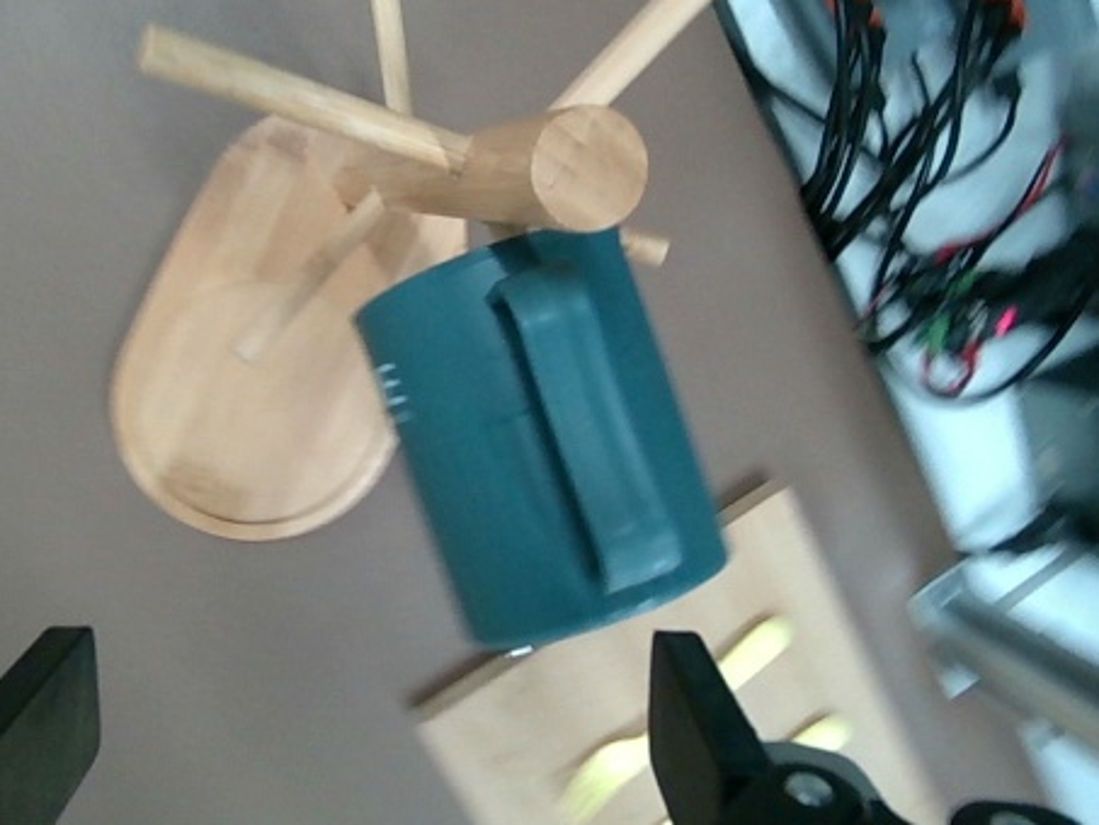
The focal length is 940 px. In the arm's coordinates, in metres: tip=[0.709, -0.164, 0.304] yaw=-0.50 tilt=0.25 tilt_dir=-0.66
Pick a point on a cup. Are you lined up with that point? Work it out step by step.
Cup: at (539, 435)
Going straight down, the gripper lands at: (256, 387)
Offset right in the picture ≈ 0.050 m
Offset up in the picture ≈ 0.029 m (measured parallel to the ground, though from here the point appears below the landing spot)
Picture right, in the arm's axes = (cos(yaw), sin(yaw)) = (cos(-0.50), sin(-0.50)) = (0.878, -0.479)
Picture up, in the arm's axes = (-sin(yaw), cos(yaw)) = (0.479, 0.878)
Move = offset right × picture right + offset up × picture up = 0.050 × (0.878, -0.479) + 0.029 × (0.479, 0.878) = (0.058, 0.002) m
Goal = tip + move = (0.709, -0.164) + (0.058, 0.002) = (0.767, -0.162) m
Length of the move = √(0.058² + 0.002²) = 0.058 m
Lined up (within 0.02 m)? 0.058 ≥ 0.02, so no
